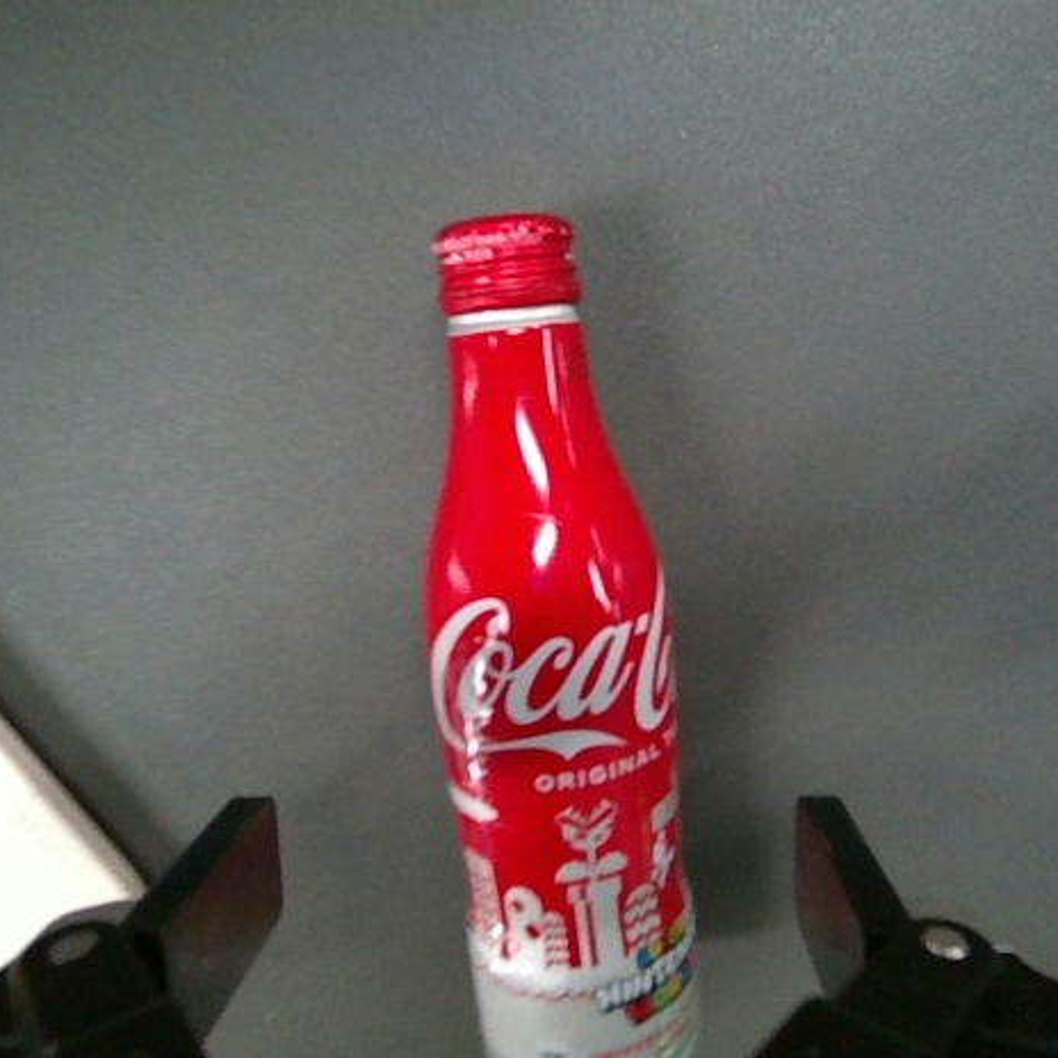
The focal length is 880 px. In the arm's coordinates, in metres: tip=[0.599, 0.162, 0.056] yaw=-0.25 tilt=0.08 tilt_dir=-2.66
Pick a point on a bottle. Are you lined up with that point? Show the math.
Bottle: pixel (546, 650)
Spot straight below the gripper: (536, 776)
Gap right in the image ≈ 0.003 m
Gap up in the image ≈ 0.025 m
Image right, in the arm's axes = (cos(yaw), sin(yaw)) = (cos(-0.25), sin(-0.25)) = (0.969, -0.247)
Image up, in the arm's axes = (-sin(yaw), cos(yaw)) = (0.247, 0.969)
Move = gap right × image right + gap up × image up = 0.003 × (0.969, -0.247) + 0.025 × (0.247, 0.969) = (0.009, 0.023) m
Goal = tip + move = (0.599, 0.162) + (0.009, 0.023) = (0.608, 0.185) m
Distance to move = √(0.009² + 0.023²) = 0.025 m
Lined up (within 0.02 m)? 0.025 ≥ 0.02, so no
